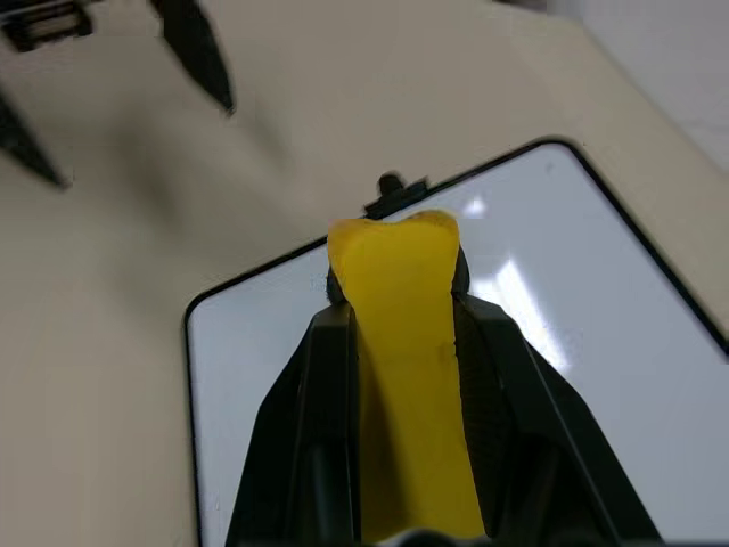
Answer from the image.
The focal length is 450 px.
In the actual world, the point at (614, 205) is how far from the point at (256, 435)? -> 0.165 metres
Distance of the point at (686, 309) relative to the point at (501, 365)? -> 0.115 metres
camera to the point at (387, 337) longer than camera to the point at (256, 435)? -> yep
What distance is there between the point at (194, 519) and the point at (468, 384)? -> 0.158 metres
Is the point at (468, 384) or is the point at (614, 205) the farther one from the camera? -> the point at (614, 205)
